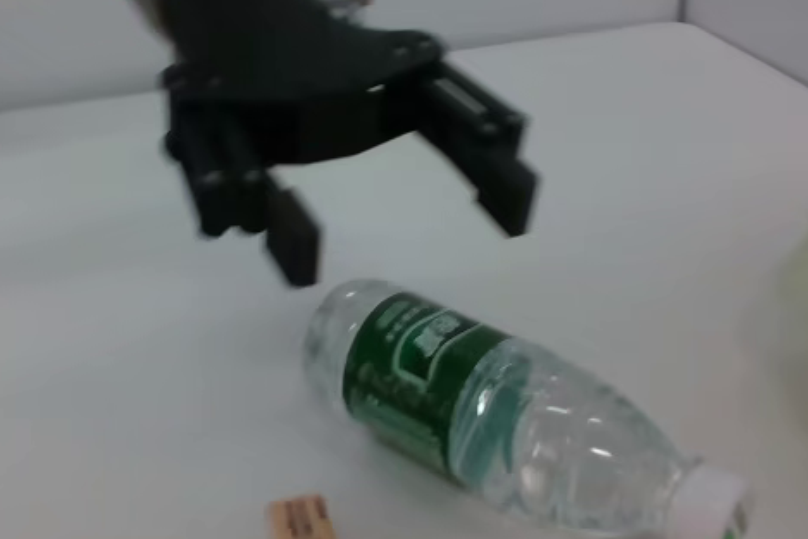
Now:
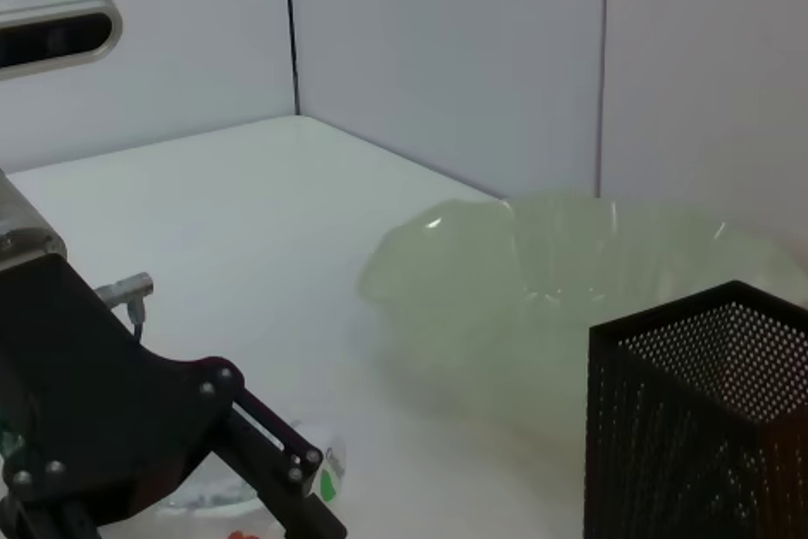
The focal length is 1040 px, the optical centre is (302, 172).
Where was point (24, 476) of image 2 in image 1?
moved
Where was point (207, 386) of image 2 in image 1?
moved
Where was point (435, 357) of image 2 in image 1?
out of view
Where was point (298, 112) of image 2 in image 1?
[682, 19]
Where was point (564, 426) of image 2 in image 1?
out of view
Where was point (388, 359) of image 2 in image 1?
[795, 363]
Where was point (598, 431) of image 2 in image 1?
out of view
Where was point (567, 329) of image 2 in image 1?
out of view
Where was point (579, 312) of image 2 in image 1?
out of view
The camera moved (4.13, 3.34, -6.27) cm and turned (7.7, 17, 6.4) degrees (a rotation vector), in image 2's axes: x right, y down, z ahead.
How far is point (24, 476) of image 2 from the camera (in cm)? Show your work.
Same point in image 1: it moved, so can't triangulate
Estimated depth ~ 29.1 cm
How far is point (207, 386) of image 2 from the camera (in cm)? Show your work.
Same point in image 1: it moved, so can't triangulate
Estimated depth ~ 32.4 cm
